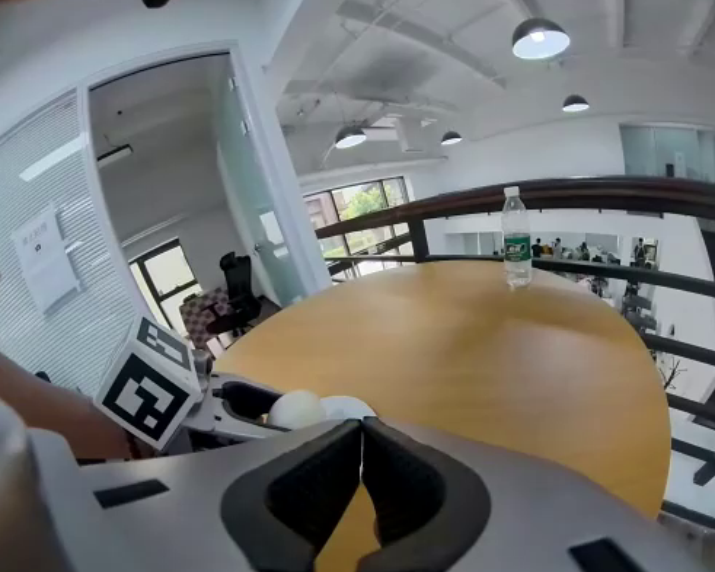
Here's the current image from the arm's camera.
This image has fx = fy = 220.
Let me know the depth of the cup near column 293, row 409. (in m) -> ~0.215 metres
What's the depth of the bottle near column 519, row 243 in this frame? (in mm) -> ~419 millimetres
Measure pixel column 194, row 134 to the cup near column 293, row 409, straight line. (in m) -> ~4.743 metres
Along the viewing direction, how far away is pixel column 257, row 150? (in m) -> ~1.173 metres
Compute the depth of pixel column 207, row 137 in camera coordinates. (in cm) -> ~323.2 centimetres
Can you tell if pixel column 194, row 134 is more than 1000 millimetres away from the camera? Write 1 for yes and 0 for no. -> 1
